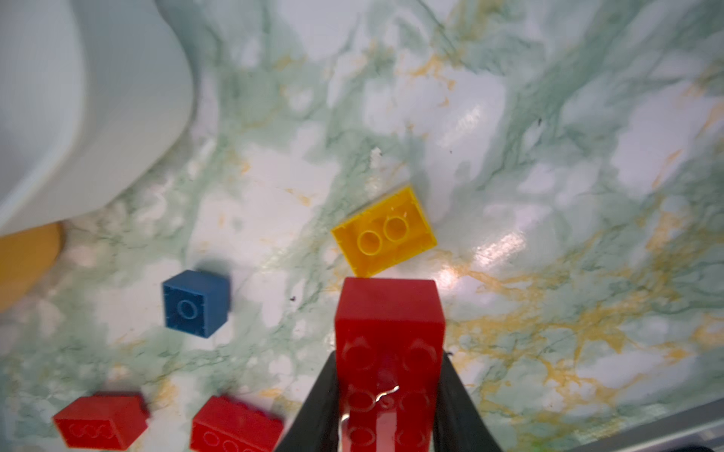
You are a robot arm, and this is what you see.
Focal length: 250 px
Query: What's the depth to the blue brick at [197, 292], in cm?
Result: 15.6cm or so.
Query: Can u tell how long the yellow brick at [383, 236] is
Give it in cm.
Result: About 4.7cm.
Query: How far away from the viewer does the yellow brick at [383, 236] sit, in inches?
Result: Looks like 5.2in.
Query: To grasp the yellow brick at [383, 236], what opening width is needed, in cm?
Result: Something like 3.1cm.
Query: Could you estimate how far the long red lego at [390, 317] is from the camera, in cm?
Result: Its depth is about 7.0cm.
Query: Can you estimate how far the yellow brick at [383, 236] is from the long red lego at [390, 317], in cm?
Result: Close to 6.4cm.
